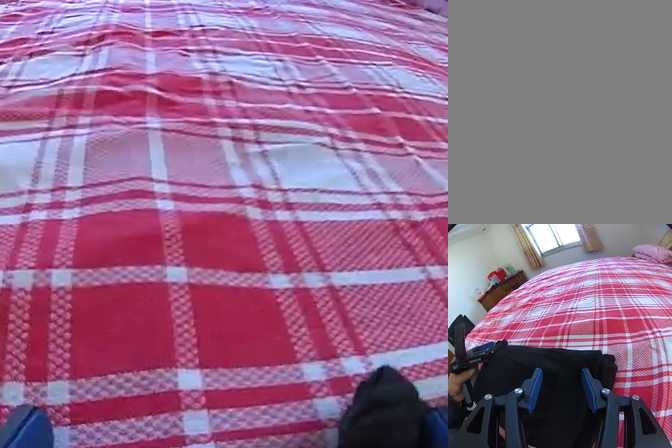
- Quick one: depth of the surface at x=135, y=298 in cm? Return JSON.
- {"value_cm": 14.2}
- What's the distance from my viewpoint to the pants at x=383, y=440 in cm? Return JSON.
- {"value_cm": 9.2}
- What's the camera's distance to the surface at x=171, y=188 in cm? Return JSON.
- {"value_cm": 19.5}
